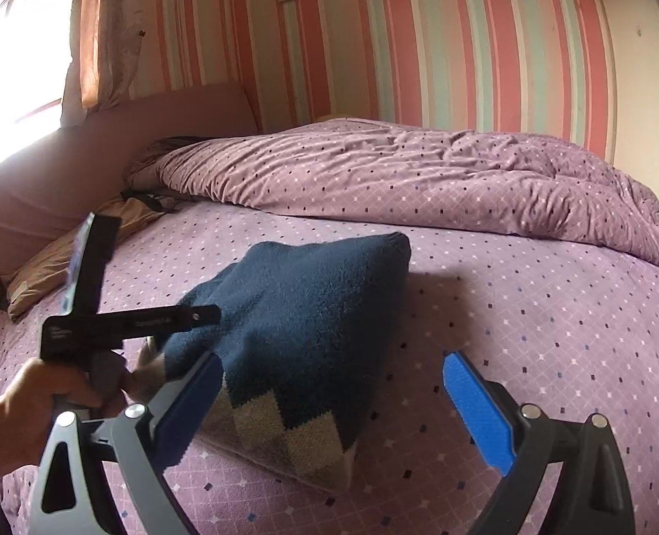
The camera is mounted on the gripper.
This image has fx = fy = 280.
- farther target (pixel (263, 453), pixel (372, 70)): pixel (372, 70)
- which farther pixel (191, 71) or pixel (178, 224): pixel (191, 71)
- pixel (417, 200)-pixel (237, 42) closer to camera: pixel (417, 200)
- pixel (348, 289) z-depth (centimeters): 28.0
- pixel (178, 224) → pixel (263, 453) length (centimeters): 76.2
